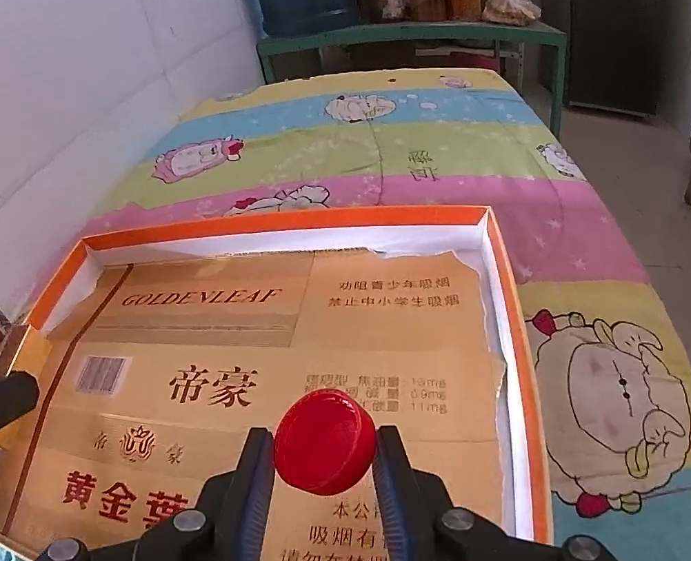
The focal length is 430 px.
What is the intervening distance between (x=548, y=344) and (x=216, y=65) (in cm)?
81.7

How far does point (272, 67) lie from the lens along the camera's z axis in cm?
104.7

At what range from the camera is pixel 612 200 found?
1209mm

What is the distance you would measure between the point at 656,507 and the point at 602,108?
2237 mm

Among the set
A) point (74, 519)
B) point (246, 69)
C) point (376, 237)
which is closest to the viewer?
point (74, 519)

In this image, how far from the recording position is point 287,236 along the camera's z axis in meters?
0.273

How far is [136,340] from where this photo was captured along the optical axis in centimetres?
23.6

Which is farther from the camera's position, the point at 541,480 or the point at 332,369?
the point at 332,369

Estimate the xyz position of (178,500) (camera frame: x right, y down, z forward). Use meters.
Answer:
(-0.075, 0.098, 0.162)

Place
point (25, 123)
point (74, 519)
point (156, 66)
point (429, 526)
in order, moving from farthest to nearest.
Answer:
1. point (156, 66)
2. point (25, 123)
3. point (74, 519)
4. point (429, 526)

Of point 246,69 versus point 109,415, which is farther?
point 246,69

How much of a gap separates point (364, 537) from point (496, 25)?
45.13 inches

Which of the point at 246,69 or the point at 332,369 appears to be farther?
the point at 246,69

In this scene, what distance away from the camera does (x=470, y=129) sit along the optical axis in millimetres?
413

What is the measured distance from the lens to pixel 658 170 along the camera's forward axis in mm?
1343

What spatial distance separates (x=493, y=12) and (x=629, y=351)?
1067 millimetres

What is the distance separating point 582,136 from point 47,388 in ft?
6.426

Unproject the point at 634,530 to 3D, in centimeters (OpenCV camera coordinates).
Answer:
(12.7, 10.1, 12.6)

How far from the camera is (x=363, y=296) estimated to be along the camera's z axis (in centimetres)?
24.2

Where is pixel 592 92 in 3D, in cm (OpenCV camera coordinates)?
(122.5, -96.9, 169.9)

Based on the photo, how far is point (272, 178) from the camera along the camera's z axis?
0.375 metres

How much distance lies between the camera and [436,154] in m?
0.374

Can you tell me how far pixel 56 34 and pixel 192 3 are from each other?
397 millimetres
